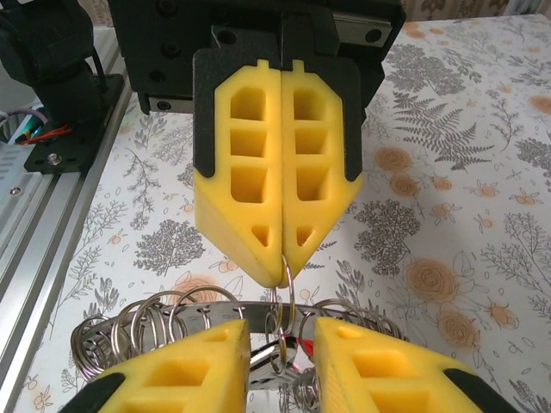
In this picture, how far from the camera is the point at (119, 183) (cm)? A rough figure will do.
Roughly 36 centimeters.
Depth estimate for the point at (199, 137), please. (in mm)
Close to 94 millimeters.
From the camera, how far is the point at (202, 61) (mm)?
Maybe 97 millimeters.
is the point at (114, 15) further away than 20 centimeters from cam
no
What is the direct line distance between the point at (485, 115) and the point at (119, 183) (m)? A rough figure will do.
It comes to 0.44 meters.
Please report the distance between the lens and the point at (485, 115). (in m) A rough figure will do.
The camera is 0.42 meters from the point at (485, 115).
